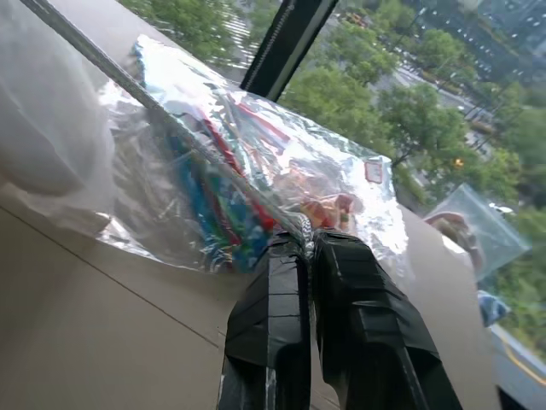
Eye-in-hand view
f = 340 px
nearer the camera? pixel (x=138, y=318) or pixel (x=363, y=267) Pixel (x=363, y=267) is the nearer one.
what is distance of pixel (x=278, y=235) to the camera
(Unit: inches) Around 4 inches.
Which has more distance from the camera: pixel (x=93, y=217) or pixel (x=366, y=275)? Pixel (x=93, y=217), by depth.
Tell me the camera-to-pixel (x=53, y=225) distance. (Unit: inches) It's roughly 10 inches from the lens.
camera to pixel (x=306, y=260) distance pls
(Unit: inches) That's 3 inches.
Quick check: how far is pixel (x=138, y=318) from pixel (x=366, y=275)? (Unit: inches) They're about 8 inches apart.
